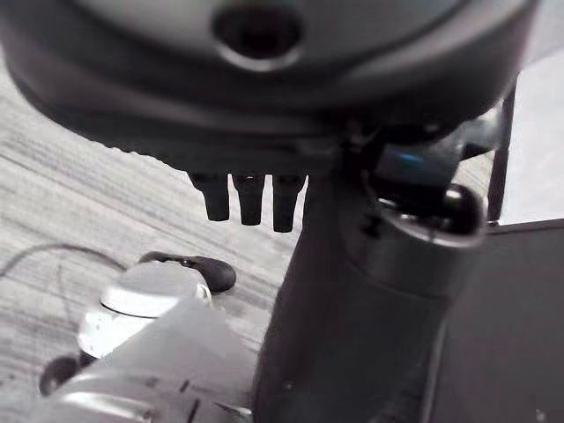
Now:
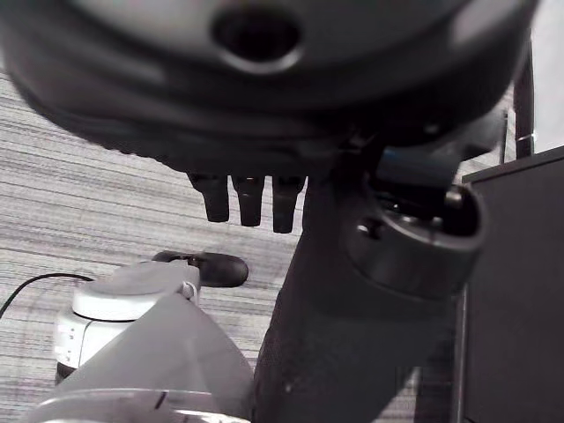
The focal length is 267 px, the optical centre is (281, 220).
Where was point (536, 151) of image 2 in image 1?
hidden
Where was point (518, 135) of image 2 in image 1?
hidden
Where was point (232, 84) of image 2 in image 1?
on the gripper
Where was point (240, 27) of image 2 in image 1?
on the gripper
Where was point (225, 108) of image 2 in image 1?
on the gripper
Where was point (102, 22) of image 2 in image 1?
on the gripper
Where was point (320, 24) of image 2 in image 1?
on the gripper
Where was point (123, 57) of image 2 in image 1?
on the gripper
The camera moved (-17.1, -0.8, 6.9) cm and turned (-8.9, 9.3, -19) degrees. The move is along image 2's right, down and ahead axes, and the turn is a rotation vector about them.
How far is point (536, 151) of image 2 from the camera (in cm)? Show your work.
Match in image 1: hidden, so can't triangulate
Depth ≈ 53.5 cm
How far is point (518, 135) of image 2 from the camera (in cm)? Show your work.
Match in image 1: hidden, so can't triangulate
Depth ≈ 54.6 cm
